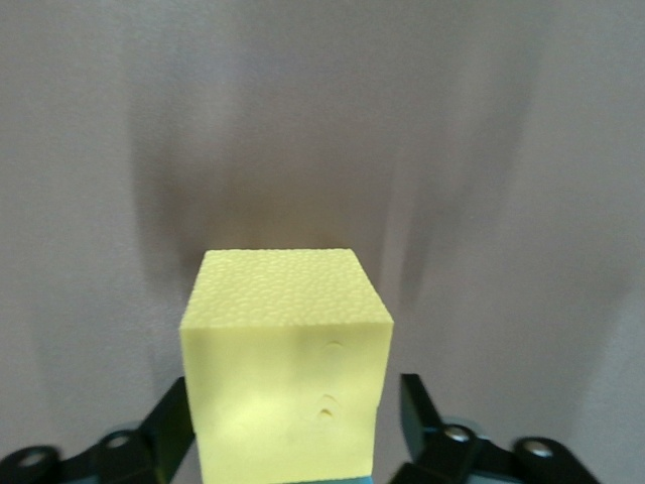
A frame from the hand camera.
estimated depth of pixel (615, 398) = 0.23 m.
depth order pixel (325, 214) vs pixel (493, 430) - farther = Pixel (493, 430).
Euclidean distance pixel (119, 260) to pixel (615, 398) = 0.28 m.
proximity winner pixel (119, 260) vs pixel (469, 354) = Pixel (119, 260).
